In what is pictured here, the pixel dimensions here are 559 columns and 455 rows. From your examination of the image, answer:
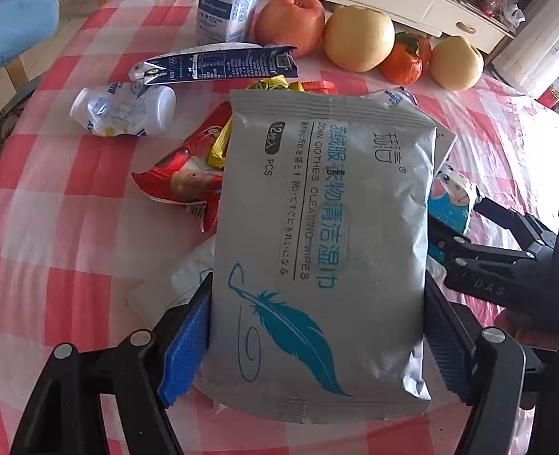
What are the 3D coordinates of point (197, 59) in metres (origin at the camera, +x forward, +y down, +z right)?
(0.205, -0.130, -0.070)

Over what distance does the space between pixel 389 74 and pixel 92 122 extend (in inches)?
12.37

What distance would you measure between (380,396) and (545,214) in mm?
403

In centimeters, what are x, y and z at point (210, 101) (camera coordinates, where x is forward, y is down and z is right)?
(24.5, -10.9, -6.4)

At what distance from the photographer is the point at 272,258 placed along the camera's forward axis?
4.02 inches

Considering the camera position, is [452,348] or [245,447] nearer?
[452,348]

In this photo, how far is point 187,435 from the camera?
5.84 inches

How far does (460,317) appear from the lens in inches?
3.04

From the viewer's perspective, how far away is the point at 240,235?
0.106 metres

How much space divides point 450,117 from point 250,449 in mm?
402

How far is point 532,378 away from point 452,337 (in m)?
0.031

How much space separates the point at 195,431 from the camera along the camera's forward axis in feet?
0.495

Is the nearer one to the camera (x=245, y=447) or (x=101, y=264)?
(x=245, y=447)

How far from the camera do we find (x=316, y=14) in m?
0.242

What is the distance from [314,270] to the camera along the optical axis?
9.9 centimetres

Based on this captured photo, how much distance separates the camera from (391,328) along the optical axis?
91 millimetres

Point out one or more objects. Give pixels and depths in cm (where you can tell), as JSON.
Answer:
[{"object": "red snack wrapper", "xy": [184, 178], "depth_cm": 17.8}, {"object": "flattened dark blue carton", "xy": [222, 63], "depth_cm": 21.2}, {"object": "red apple", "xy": [290, 22], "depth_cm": 24.0}, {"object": "pink checked tablecloth", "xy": [53, 266]}, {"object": "crushed small white bottle", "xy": [125, 110], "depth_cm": 20.0}, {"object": "blue-cushioned chair", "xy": [4, 32]}]

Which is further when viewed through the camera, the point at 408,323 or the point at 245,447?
the point at 245,447
